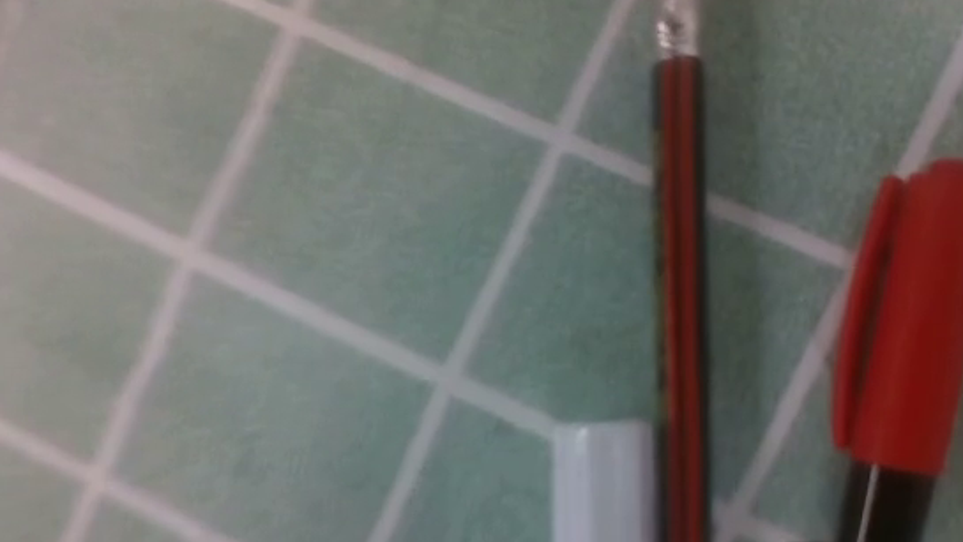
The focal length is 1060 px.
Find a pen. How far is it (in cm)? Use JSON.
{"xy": [928, 239], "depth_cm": 15.1}
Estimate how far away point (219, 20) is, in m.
0.189
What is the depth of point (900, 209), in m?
0.158
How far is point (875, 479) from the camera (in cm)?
15.5
